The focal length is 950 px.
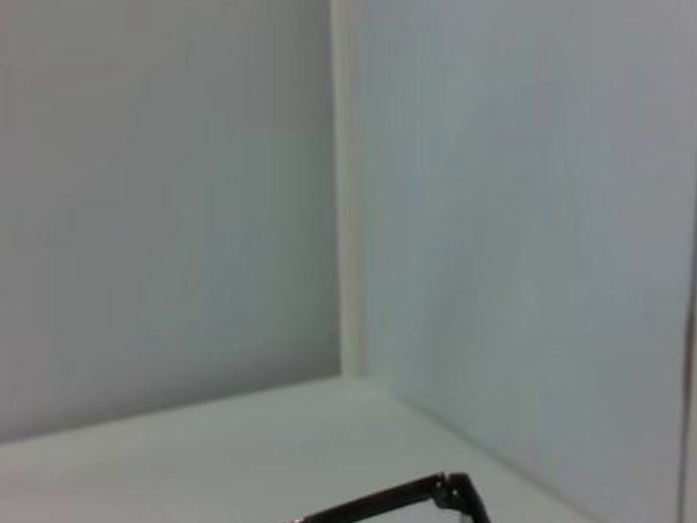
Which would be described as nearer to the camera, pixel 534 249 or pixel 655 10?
pixel 655 10

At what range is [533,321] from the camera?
0.675 metres

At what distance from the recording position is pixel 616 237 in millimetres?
583

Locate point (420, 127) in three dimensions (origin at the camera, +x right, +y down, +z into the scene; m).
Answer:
(0.058, -0.107, 0.767)

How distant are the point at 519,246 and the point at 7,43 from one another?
0.408 m

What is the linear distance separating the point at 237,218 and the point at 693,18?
1.482 ft

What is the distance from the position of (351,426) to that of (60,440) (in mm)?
248

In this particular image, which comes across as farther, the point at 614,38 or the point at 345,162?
the point at 345,162

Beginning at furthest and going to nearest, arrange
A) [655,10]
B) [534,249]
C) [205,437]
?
[205,437] → [534,249] → [655,10]

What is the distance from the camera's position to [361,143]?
857 millimetres

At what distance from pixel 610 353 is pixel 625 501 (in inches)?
3.92

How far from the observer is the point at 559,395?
2.167 feet

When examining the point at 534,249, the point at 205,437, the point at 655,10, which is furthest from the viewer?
the point at 205,437

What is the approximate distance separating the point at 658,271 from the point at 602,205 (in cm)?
5.8

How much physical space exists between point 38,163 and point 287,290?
0.257 meters

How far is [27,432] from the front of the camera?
80.0 centimetres

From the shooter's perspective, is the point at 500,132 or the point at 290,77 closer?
the point at 500,132

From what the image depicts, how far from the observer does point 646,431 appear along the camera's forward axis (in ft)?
1.924

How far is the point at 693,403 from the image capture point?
54.5 cm

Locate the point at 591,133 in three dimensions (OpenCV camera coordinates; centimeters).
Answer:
(14.9, -7.8, 59.0)

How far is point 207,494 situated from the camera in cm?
70.0

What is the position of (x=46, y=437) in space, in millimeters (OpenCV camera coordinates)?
(-258, 151, 805)

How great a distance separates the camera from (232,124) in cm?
82.7
